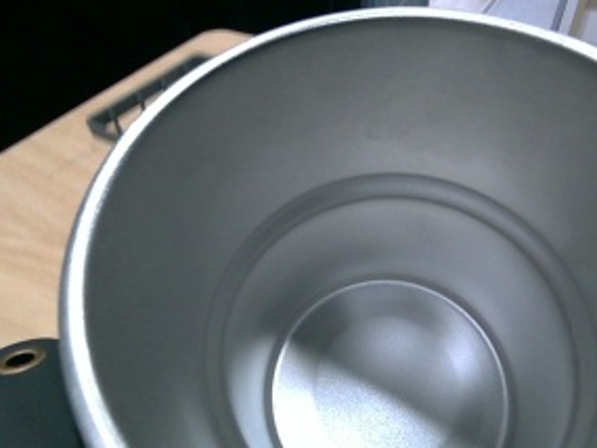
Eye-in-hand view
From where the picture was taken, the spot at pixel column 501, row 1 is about 193.1 cm away.
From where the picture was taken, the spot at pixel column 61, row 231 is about 36.1 cm away.
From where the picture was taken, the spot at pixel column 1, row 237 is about 36.5 cm away.
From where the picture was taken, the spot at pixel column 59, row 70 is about 111.0 cm away.
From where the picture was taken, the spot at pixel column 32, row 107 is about 109.2 cm away.
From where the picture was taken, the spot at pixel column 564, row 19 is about 154.8 cm away.
